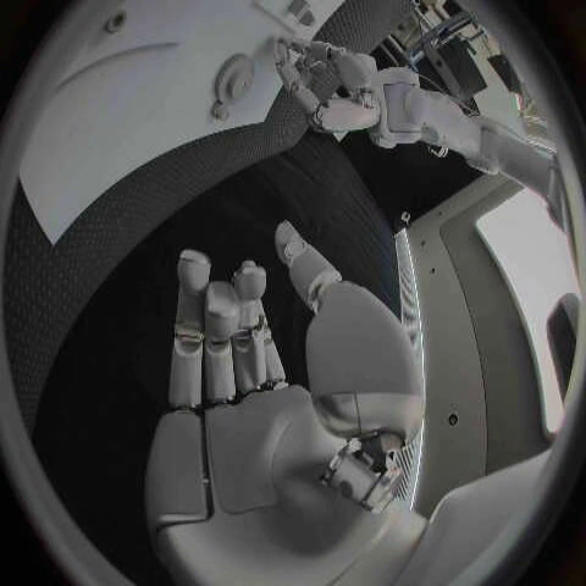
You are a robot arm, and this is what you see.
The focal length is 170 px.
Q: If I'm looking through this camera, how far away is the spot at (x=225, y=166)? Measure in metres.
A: The depth is 0.309 metres.
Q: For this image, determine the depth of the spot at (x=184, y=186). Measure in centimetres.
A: Roughly 22.9 centimetres.
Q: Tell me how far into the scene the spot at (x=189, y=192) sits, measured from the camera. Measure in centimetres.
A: Somewhere near 25.3 centimetres.
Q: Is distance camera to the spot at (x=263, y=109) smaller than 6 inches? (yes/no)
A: No
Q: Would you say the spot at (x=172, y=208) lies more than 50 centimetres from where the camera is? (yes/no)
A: No
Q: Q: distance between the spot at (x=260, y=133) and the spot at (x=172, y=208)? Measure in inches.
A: ~9.9 inches
